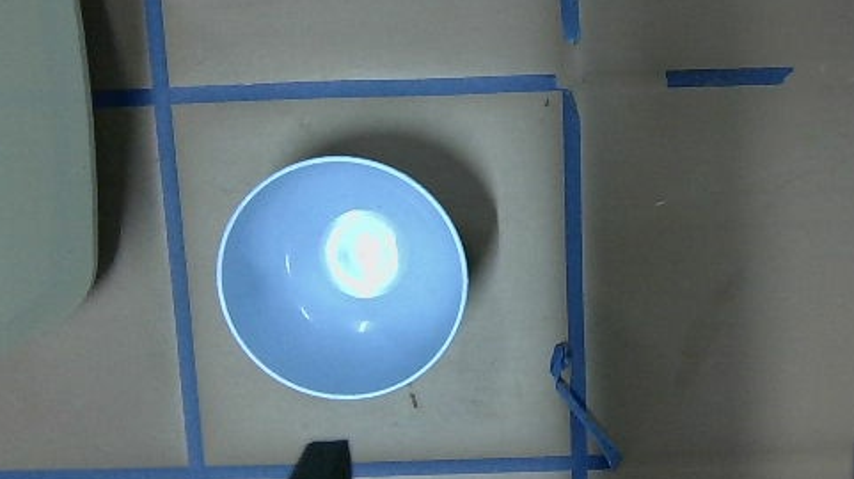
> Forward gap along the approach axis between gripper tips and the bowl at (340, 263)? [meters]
0.329
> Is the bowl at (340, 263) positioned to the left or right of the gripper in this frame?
left
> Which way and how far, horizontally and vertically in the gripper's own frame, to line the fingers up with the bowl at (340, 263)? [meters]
0.135 left; 0.044 down
